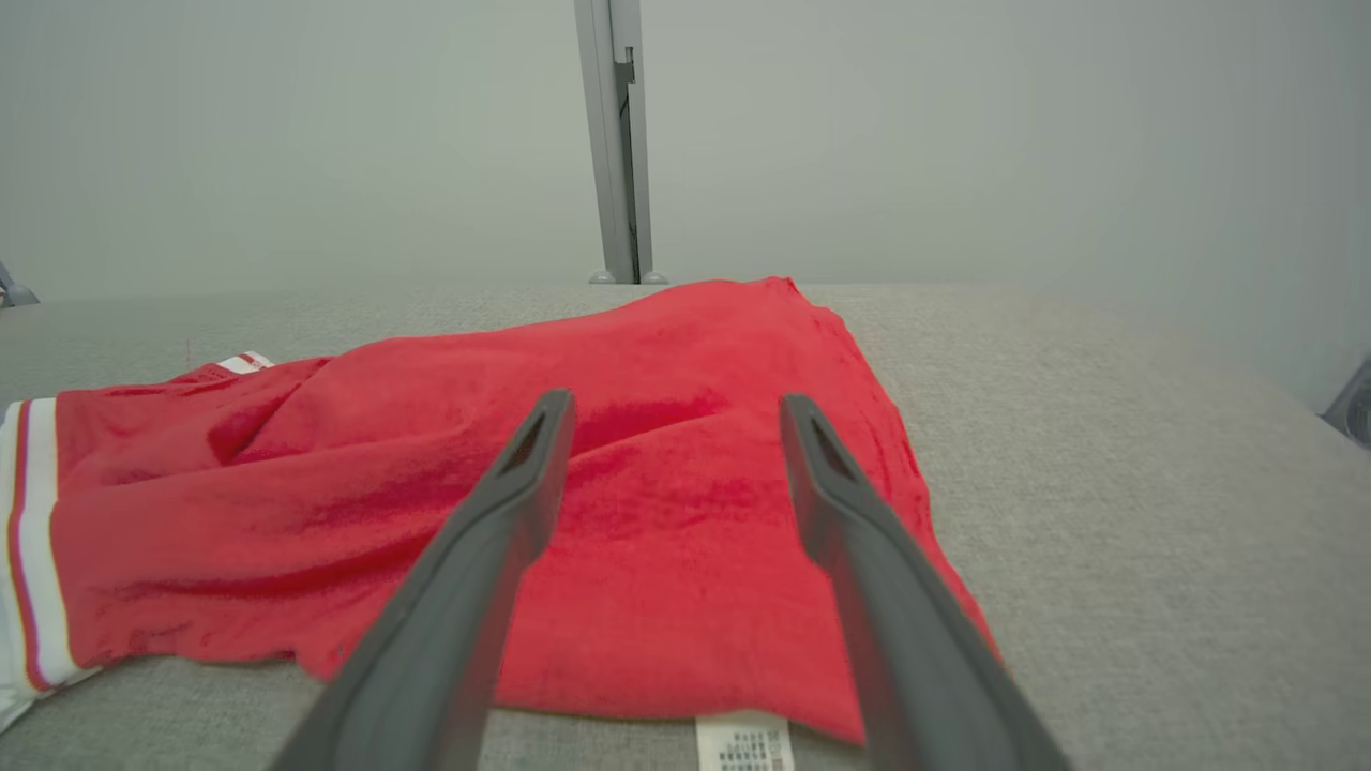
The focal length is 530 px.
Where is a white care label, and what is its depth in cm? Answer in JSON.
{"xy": [740, 737], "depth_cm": 14.2}
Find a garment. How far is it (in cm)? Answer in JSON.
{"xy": [230, 496], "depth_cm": 17.0}
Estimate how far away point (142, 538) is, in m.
0.164
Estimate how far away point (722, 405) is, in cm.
24.1
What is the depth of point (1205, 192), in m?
0.585
